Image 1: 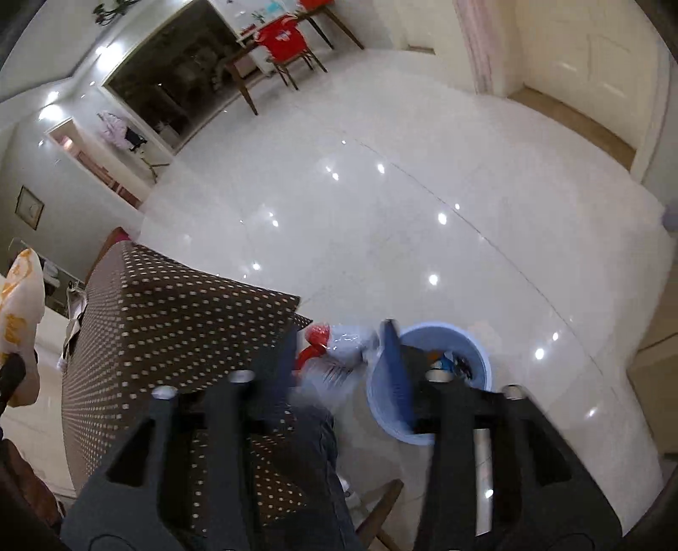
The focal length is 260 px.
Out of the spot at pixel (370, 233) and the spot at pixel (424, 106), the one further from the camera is the spot at pixel (424, 106).
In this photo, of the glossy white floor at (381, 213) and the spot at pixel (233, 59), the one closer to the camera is the glossy white floor at (381, 213).
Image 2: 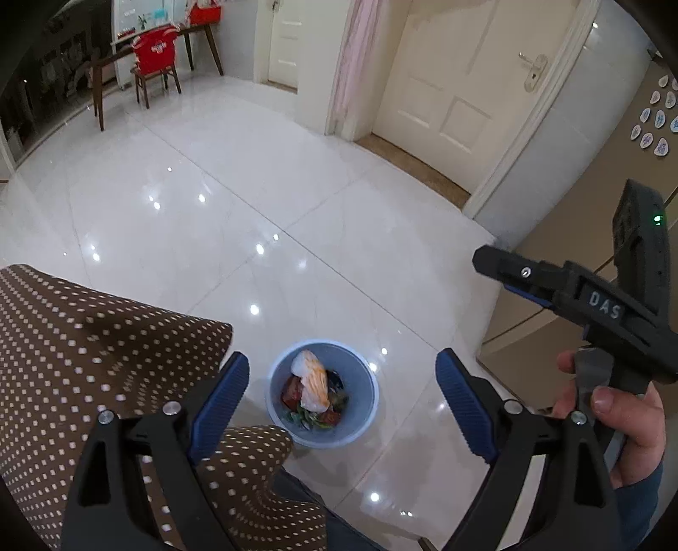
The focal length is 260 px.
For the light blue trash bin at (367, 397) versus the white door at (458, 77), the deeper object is the white door.
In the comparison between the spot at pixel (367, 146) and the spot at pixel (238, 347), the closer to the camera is the spot at pixel (238, 347).
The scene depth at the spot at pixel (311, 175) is 1296 mm.
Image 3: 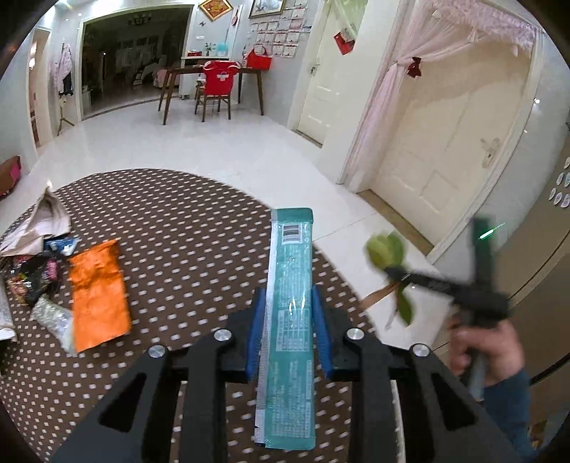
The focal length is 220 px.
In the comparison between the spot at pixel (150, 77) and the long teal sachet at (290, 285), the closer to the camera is the long teal sachet at (290, 285).
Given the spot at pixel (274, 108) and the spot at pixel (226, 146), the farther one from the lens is the spot at pixel (274, 108).
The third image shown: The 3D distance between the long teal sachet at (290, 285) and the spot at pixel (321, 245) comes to 1226 mm.
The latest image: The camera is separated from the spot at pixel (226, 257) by 221 mm.
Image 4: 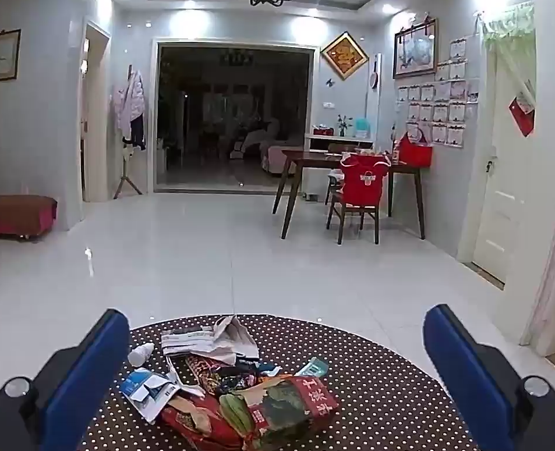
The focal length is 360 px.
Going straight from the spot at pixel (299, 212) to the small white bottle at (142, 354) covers 3903 mm.
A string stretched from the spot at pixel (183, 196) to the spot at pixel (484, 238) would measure 3803 mm.
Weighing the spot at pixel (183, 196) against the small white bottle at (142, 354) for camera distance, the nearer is the small white bottle at (142, 354).
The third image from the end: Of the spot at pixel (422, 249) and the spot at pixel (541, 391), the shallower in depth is the spot at pixel (541, 391).
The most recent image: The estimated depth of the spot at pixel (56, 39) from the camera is 2699 mm.
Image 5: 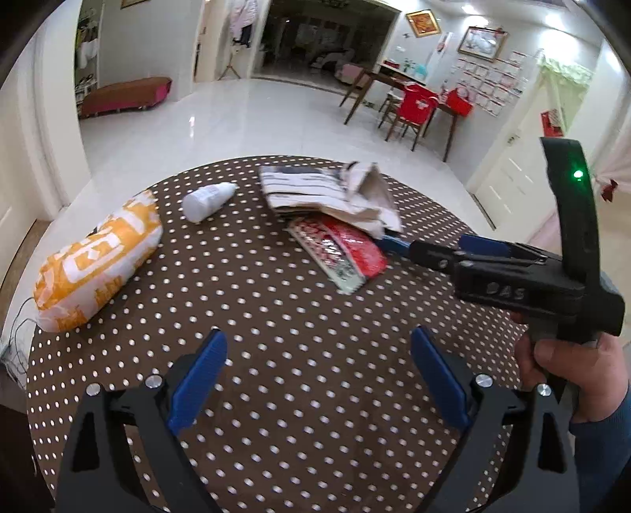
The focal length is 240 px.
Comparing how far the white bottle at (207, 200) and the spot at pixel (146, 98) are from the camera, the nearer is the white bottle at (207, 200).
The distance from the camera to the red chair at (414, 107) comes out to 2212 mm.
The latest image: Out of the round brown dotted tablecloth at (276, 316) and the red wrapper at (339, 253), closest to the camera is the round brown dotted tablecloth.
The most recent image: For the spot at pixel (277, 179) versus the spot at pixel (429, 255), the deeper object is the spot at pixel (277, 179).
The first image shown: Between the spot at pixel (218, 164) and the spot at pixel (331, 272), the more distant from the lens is the spot at pixel (218, 164).
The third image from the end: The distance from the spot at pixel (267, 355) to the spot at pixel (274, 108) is 3357 mm.
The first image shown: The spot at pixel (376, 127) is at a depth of 1383 mm.
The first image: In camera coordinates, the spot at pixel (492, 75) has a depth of 1009 mm.
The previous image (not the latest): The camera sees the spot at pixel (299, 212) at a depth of 4363 mm.
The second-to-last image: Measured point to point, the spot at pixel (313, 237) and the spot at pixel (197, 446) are 3221 mm apart.
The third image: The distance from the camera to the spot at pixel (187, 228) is 235 mm.
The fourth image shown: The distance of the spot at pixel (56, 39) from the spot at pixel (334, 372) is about 3738 mm.
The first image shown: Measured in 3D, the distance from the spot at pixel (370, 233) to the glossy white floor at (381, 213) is 102 mm.
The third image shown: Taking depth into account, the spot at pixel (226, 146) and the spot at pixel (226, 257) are 2101 mm apart.
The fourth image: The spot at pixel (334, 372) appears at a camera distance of 520 mm.
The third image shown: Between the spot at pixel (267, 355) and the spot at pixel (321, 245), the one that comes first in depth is the spot at pixel (267, 355).
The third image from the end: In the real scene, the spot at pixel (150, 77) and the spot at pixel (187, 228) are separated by 5857 mm, point to point.
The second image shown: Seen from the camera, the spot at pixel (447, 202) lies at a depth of 1413 mm.
